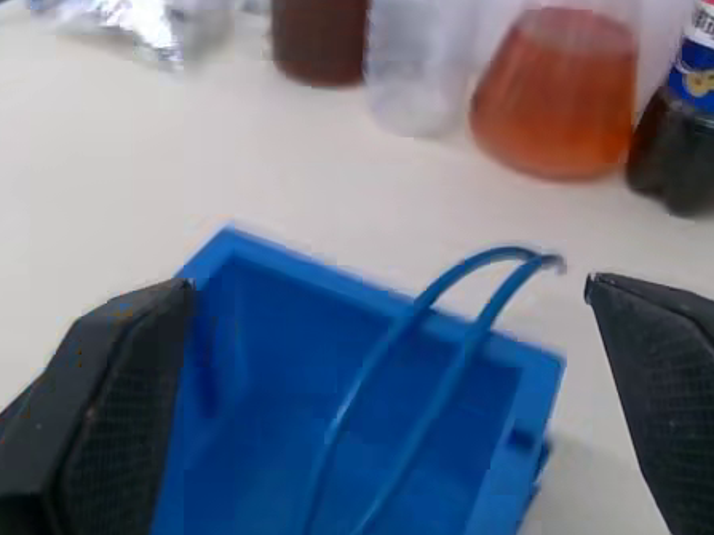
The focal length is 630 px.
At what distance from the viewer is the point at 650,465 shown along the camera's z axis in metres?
0.086

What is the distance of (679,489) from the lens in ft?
0.262

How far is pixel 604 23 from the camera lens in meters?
0.354

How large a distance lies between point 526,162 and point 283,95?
18.3 cm

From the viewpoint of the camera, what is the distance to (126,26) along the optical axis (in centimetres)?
47.7

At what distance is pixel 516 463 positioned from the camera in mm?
167

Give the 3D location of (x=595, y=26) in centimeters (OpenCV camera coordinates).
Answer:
(13.4, -13.6, 35.4)

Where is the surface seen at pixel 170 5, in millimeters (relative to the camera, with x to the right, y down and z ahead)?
(-144, -202, 471)

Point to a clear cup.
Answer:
[414,58]

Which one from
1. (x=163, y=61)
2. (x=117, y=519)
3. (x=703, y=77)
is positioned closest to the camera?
(x=117, y=519)

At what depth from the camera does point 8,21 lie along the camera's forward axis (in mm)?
512

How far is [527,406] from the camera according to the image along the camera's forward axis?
0.176 metres

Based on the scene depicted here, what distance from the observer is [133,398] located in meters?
0.073

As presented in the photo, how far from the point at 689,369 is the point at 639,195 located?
13.71 inches

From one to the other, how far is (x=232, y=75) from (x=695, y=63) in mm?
312

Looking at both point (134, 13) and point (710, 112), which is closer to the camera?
point (710, 112)

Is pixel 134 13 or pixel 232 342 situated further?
pixel 134 13

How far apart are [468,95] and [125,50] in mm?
275
